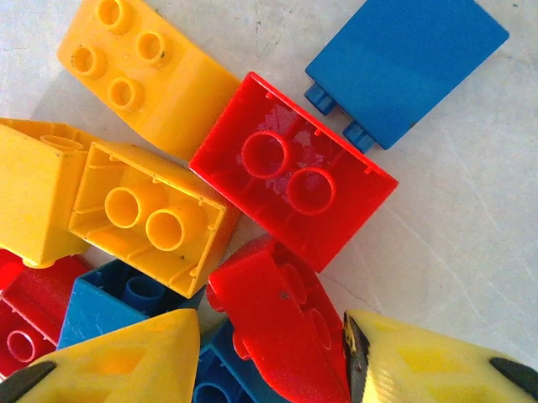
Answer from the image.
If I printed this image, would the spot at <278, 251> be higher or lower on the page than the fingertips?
Higher.
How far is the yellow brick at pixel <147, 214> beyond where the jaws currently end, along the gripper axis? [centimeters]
Approx. 2.4 centimeters.
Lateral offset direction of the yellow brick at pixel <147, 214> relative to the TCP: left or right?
Left.
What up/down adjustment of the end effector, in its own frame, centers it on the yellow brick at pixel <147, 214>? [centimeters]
Up: 2.3 centimeters.
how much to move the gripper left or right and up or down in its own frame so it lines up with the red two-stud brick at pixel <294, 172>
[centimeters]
Right: 0.6 centimeters, up: 4.0 centimeters.
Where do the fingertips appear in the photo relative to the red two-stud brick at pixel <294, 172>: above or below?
Below.
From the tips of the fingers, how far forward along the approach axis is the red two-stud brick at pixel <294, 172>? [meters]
Approx. 0.016 meters.
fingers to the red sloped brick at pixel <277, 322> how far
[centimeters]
Approx. 0.8 centimeters.
